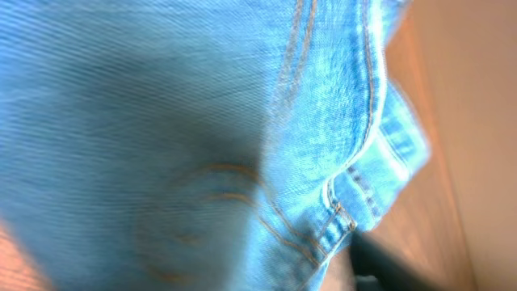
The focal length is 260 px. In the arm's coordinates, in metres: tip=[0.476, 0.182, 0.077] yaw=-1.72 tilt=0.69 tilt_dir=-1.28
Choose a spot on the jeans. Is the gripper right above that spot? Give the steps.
Jeans: pixel (212, 141)
Spot straight below the gripper: (173, 177)
Error right in the picture: about 0.029 m
Error up in the picture: about 0.021 m
Picture right, in the arm's axes = (cos(yaw), sin(yaw)) = (cos(-1.72), sin(-1.72)) = (-0.149, -0.989)
Picture up, in the arm's axes = (-sin(yaw), cos(yaw)) = (0.989, -0.149)
Move = error right * picture right + error up * picture up = 0.029 * (-0.149, -0.989) + 0.021 * (0.989, -0.149) = (0.016, -0.032) m
Target = tip + move = (0.476, 0.182) + (0.016, -0.032) = (0.492, 0.150) m
Distance to move = sqrt(0.016^2 + (-0.032)^2) = 0.036 m
Lined up (within 0.02 m)? 0.036 >= 0.02, so no
